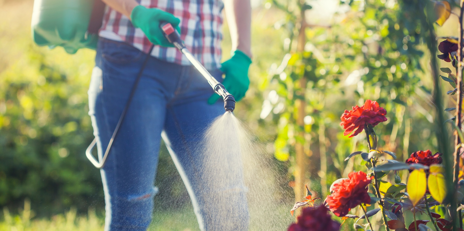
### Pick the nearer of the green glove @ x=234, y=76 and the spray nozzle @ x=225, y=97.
spray nozzle

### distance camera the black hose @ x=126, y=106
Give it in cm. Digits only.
124.2

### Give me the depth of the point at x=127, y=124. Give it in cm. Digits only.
123.2

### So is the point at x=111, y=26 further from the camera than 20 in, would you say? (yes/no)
Yes.

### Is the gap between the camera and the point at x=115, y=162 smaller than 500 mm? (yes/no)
No.

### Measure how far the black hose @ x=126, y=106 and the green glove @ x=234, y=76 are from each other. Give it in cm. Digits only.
34.6

